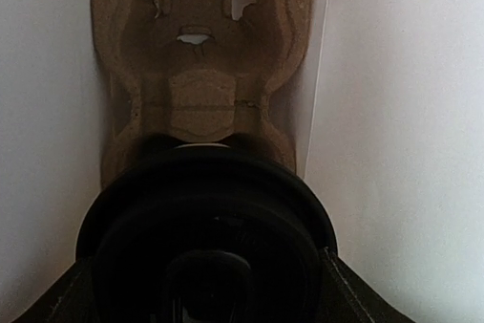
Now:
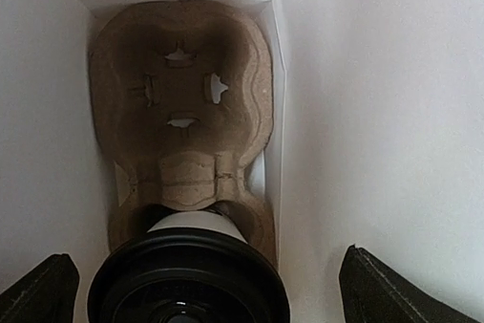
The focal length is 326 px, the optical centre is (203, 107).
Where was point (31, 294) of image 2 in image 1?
on the gripper
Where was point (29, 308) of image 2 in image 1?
on the gripper
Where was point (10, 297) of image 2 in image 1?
on the gripper
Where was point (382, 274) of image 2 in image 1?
on the gripper
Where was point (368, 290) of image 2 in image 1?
on the gripper
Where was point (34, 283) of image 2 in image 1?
on the gripper
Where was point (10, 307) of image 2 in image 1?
on the gripper
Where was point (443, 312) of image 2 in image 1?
on the gripper
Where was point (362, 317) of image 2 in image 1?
on the gripper
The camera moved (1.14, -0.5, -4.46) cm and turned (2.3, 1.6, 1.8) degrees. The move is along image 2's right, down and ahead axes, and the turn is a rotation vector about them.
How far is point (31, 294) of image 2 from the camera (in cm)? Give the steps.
In image 1: it moves with the camera, so can't triangulate
Depth by eye ≈ 6.9 cm
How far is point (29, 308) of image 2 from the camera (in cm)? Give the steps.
In image 1: it moves with the camera, so can't triangulate
Depth by eye ≈ 6.6 cm
